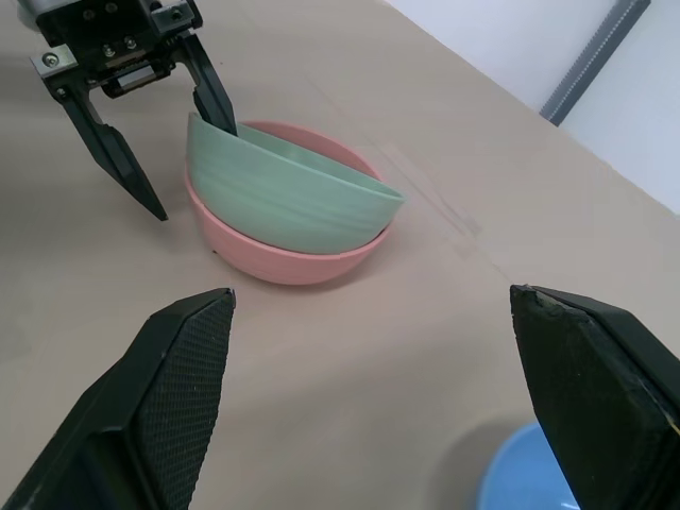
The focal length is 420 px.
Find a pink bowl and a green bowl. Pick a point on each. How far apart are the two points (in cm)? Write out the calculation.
Pink bowl: at (268, 262), depth: about 24.8 cm
Green bowl: at (289, 197), depth: about 22.4 cm
Gap in the image plane: about 3.9 cm
Depth gap = 24.8 - 22.4 = 2.4 cm
Distance = sqrt(gap in the image plane^2 + depth gap^2) = sqrt(3.9^2 + 2.4^2) = 4.6 cm
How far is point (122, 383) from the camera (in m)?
0.062
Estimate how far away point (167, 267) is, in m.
0.260
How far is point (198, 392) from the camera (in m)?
0.078
